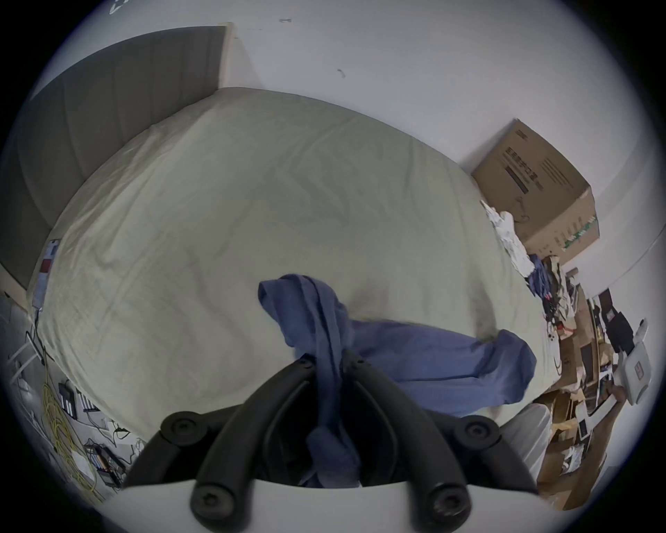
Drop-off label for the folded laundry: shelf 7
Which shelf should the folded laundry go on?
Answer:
The folded laundry should go on shelf 7.
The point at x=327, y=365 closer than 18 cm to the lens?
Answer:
Yep
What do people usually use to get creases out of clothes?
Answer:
An iron or a steamer.
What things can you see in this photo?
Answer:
I can see a bed with a pale green sheet, a blue-purple piece of cloth, a black gripper, a cardboard box, a power strip, some cables and a pile of clutter.
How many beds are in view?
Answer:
Just one bed.
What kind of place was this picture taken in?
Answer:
It looks like a cluttered bedroom with plain, light-coloured walls.
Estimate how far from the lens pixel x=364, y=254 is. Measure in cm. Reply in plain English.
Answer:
From the look of it, pixel x=364, y=254 is 32.0 cm from the camera.
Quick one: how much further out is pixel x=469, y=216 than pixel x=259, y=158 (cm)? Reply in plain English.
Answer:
In this image, pixel x=469, y=216 is behind pixel x=259, y=158 by roughly 19.2 cm.
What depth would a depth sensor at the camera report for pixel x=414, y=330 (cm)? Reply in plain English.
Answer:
The camera depth at pixel x=414, y=330 is 25.9 cm.
